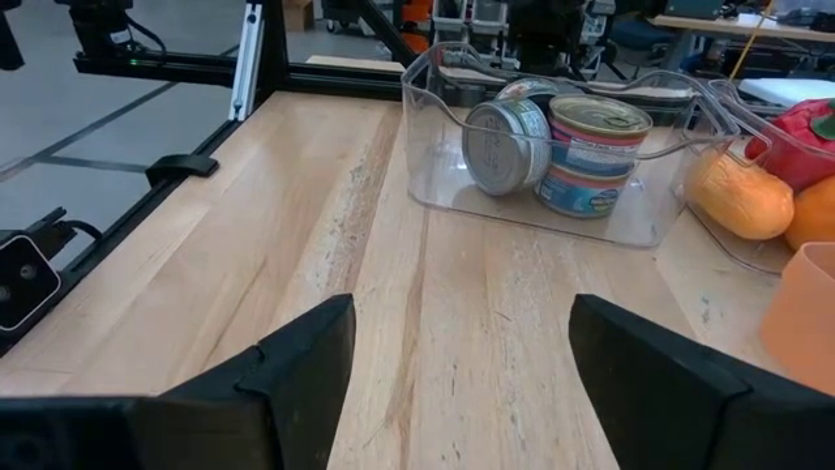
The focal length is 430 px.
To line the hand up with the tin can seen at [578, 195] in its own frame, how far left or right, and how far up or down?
Right 13.2 cm, then down 4.2 cm

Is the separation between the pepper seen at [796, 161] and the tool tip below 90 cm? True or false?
True

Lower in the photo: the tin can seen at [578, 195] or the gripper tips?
The gripper tips

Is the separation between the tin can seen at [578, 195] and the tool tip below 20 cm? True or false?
False

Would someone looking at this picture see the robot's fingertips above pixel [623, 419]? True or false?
True

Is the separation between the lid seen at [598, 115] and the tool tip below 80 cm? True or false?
True

